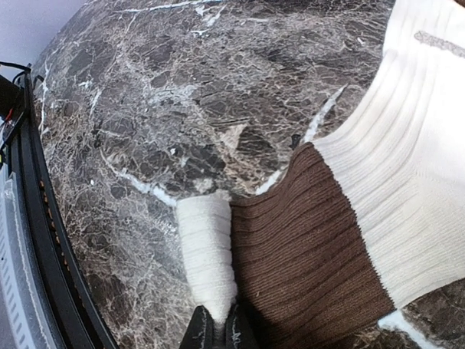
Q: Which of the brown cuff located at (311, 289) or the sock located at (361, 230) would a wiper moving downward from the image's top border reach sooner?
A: The sock
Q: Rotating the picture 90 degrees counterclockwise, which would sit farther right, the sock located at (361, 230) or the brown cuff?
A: The brown cuff
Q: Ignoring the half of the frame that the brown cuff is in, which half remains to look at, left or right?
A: Left
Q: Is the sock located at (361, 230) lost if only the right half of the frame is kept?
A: No
